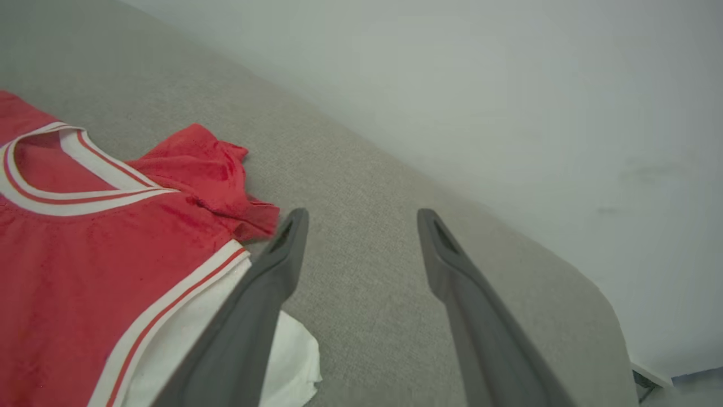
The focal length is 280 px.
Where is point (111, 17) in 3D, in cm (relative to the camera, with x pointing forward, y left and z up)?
(41.3, 39.9, 29.3)

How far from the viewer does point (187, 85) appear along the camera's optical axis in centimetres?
35.0

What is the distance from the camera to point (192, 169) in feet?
0.794

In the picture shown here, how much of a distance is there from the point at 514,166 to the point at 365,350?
0.458 meters

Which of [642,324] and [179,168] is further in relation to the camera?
[642,324]

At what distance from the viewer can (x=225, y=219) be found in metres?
0.216

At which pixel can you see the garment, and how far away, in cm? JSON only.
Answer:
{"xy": [85, 265], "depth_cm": 17.4}

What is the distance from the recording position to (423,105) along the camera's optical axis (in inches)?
20.64

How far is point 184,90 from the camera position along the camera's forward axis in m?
0.340

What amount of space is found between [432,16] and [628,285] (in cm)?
67.3

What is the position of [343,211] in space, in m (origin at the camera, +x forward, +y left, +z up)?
(0.295, 0.019, -0.012)

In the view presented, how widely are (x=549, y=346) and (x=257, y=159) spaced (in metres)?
0.371

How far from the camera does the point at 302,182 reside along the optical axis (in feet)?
0.992

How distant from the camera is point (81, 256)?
0.176 metres

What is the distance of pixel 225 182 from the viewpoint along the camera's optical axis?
244 mm

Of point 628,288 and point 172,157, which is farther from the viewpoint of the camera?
point 628,288

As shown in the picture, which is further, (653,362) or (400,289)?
(653,362)

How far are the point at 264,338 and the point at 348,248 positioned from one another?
0.200m
